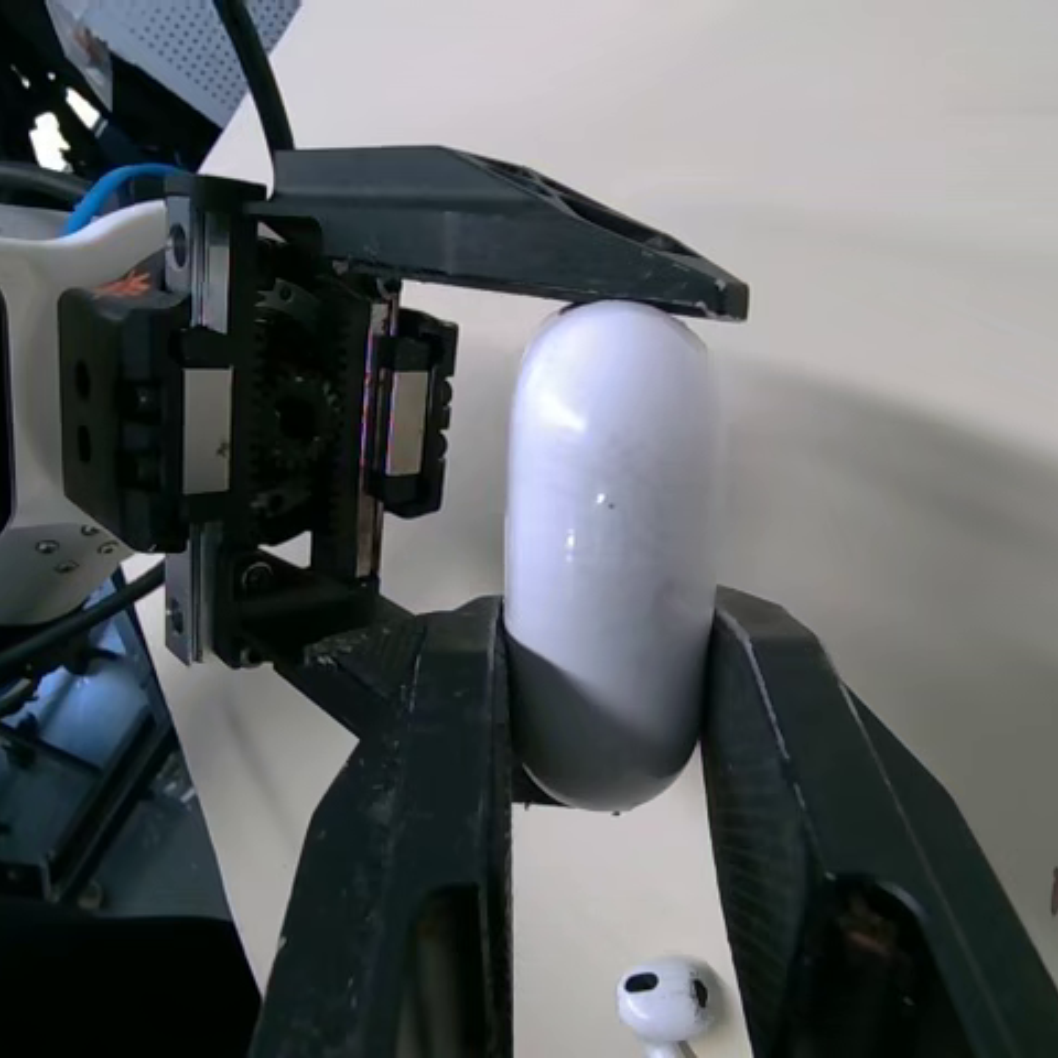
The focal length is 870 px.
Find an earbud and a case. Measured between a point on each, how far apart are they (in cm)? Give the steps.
Earbud: pixel (668, 1003), depth ≈ 15.8 cm
Case: pixel (613, 508), depth ≈ 7.7 cm
Difference across the image ≈ 9.1 cm
Depth difference = 15.8 − 7.7 = 8.1 cm
Distance = √(difference across the image² + depth difference²) = √(9.1² + 8.1²) = 12.2 cm
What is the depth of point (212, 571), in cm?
13.2
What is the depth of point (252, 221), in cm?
12.4
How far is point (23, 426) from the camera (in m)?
0.134
